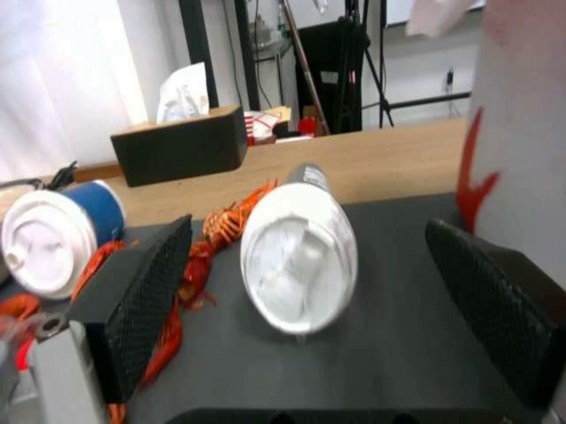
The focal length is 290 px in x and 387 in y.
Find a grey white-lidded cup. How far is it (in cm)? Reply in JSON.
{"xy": [298, 258], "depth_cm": 20.1}
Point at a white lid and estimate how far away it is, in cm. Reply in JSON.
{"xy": [53, 239], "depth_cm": 28.8}
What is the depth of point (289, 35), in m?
2.281
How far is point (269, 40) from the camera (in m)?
1.630
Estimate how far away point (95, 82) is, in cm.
54.8
